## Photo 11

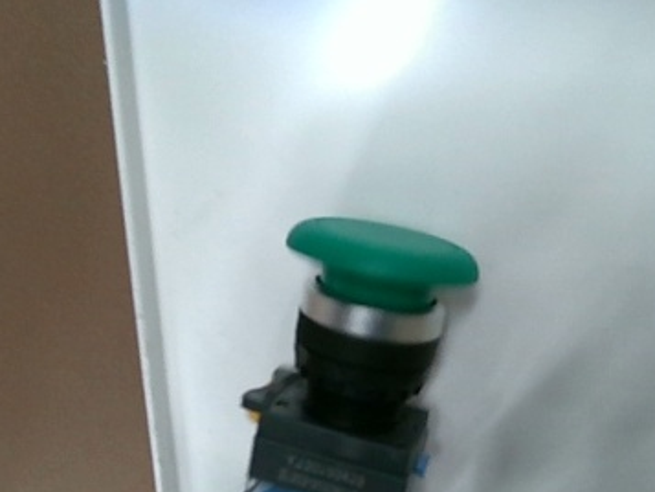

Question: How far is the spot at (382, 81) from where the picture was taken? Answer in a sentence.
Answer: The distance between the lens and the spot at (382, 81) is 16.5 cm.

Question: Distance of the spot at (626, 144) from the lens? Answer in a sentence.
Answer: The spot at (626, 144) appears at a camera distance of 15.5 cm.

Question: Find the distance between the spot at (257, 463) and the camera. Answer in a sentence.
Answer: The spot at (257, 463) appears at a camera distance of 14.9 cm.

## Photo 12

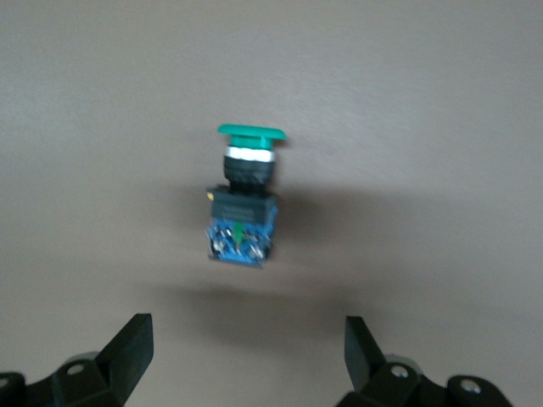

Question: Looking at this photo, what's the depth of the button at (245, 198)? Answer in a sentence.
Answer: The distance from the camera to the button at (245, 198) is 18.1 cm.

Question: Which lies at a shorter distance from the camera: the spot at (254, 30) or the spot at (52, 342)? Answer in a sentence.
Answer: Of the spot at (254, 30) and the spot at (52, 342), the camera is closer to the spot at (254, 30).

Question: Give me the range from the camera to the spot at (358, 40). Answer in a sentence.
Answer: From where the picture was taken, the spot at (358, 40) is about 18.9 cm away.

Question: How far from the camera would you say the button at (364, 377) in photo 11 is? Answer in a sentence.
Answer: The distance between the lens and the button at (364, 377) in photo 11 is 14.3 cm.

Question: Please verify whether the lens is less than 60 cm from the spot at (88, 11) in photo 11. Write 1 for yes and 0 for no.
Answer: 1

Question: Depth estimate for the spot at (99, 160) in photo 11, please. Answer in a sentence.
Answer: The spot at (99, 160) in photo 11 sits 25.5 cm from the camera.

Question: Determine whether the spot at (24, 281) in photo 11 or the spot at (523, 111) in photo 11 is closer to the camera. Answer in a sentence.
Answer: The spot at (24, 281) in photo 11 and the spot at (523, 111) in photo 11 differ in depth, and the closer of them is the spot at (523, 111) in photo 11.

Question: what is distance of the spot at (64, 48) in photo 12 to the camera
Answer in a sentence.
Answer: The spot at (64, 48) in photo 12 appears at a camera distance of 21.3 cm.

